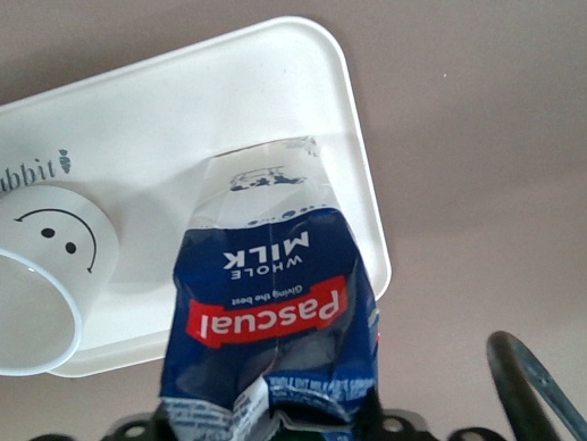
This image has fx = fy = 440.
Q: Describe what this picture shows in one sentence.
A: A blue and white Pascual whole milk package is in front of a white tray, with a white smiley-face cup lying on its side to the left.
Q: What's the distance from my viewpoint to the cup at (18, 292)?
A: ~29 cm
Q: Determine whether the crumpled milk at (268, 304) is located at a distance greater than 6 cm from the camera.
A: yes
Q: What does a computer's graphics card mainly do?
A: It produces the images that are shown on the screen.
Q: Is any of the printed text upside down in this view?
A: Yes, it is.
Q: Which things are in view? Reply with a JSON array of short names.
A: ["milk bag", "white cup", "white tray", "black curved object"]
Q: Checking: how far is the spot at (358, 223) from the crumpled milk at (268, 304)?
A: ~19 cm
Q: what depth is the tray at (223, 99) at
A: ~27 cm
